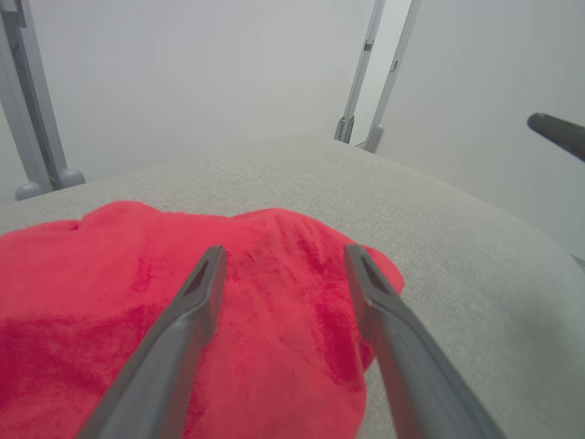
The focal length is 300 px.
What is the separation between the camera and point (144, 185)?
350mm

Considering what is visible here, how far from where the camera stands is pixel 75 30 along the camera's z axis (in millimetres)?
453

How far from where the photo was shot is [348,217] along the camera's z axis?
1.222 feet

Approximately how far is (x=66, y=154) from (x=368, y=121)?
0.960m

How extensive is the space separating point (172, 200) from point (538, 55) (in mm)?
831

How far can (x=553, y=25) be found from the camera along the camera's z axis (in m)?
0.616

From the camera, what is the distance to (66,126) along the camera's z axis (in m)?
0.504

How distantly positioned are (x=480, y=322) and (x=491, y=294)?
54 millimetres

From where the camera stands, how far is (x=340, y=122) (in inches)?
45.14

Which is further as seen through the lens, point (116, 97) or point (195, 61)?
point (195, 61)

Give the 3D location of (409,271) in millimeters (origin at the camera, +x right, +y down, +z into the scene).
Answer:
(120, 54, 305)

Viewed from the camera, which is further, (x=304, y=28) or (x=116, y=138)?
(x=304, y=28)

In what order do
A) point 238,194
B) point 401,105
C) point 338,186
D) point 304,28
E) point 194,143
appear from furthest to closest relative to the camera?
point 401,105 → point 304,28 → point 194,143 → point 338,186 → point 238,194

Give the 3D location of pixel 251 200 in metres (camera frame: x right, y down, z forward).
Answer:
(-0.050, -0.023, 0.363)

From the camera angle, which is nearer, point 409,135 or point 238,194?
point 238,194

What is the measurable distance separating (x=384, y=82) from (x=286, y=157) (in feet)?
2.384

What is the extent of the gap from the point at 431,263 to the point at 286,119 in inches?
28.00

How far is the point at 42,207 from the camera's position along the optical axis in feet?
0.928

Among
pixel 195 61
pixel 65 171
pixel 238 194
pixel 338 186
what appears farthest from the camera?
pixel 195 61

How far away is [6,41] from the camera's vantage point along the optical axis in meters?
0.396

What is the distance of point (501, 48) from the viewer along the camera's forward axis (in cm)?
70.5

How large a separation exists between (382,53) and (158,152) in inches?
32.23

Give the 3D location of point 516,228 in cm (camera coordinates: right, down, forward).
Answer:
(33.5, 1.4, 43.8)
